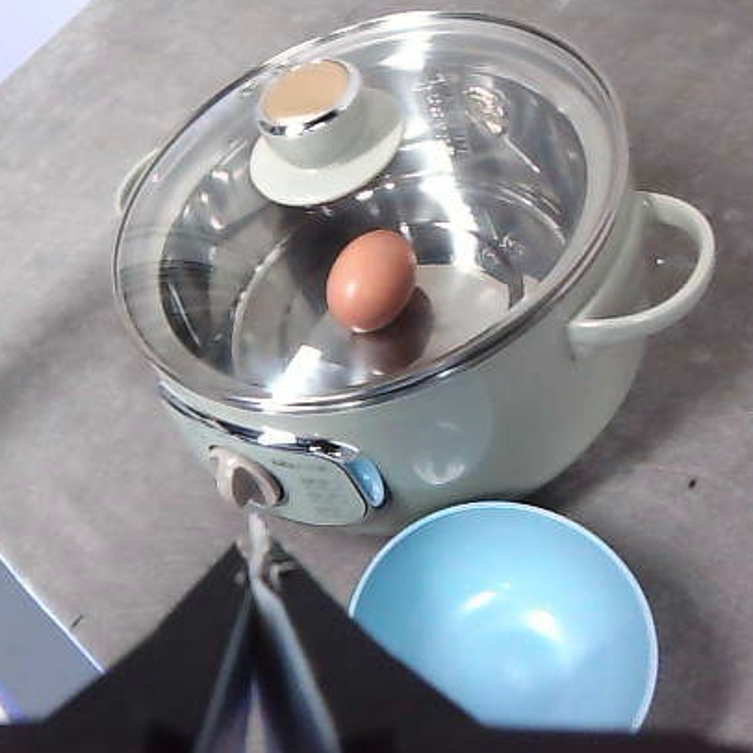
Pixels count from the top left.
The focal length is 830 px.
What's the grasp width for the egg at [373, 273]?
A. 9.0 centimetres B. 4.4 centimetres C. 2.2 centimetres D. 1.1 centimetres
B. 4.4 centimetres
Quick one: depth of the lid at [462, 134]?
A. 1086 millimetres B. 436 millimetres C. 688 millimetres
B. 436 millimetres
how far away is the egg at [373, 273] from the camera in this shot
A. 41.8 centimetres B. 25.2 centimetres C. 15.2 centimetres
A. 41.8 centimetres
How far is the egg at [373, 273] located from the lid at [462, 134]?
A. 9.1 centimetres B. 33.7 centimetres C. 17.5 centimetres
A. 9.1 centimetres
